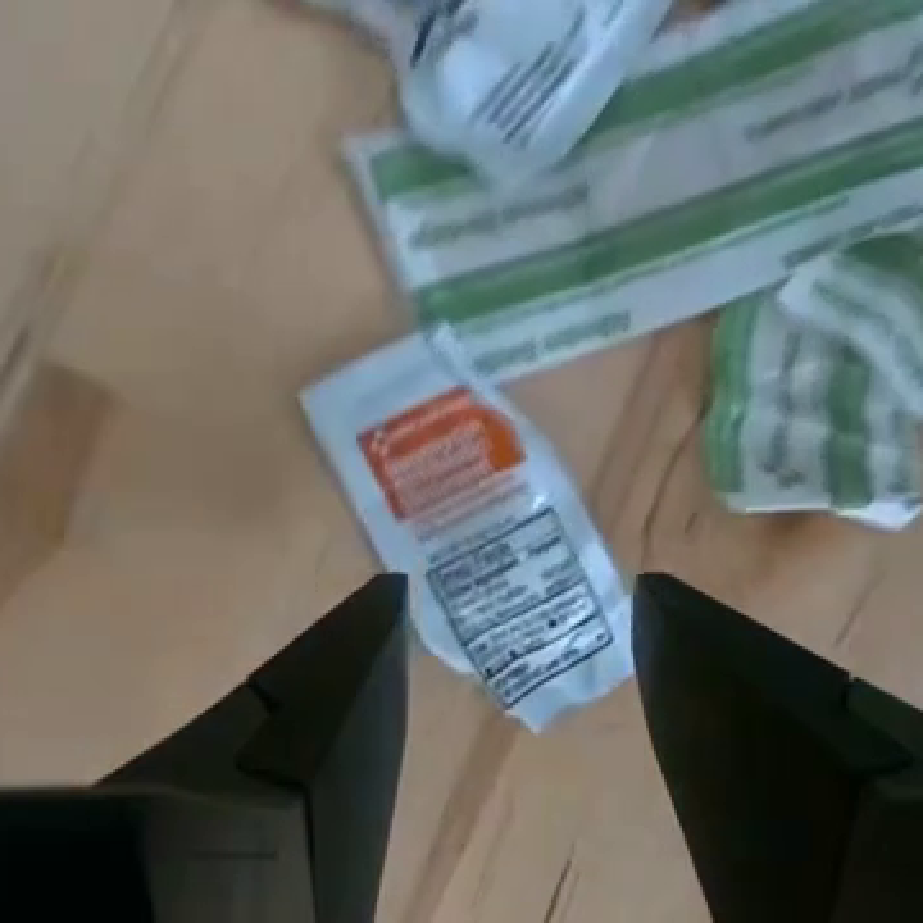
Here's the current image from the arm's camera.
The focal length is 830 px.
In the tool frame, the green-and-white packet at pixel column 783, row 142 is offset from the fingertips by 3.8 cm to the right, 5.7 cm up and 3.6 cm forward.
